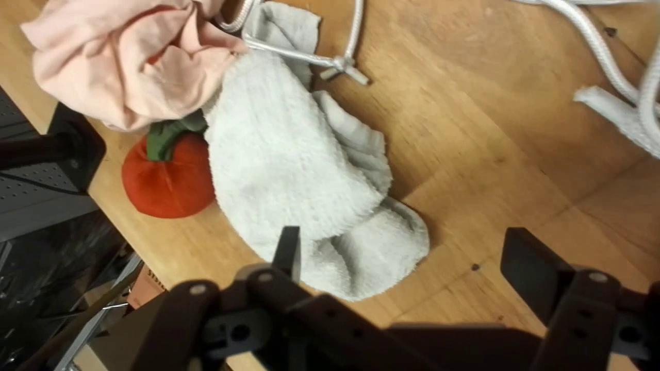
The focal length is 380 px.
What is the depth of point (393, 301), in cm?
31.8
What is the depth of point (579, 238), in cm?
24.7
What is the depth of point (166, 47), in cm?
26.3
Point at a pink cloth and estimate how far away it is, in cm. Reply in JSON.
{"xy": [134, 55], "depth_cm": 24.7}
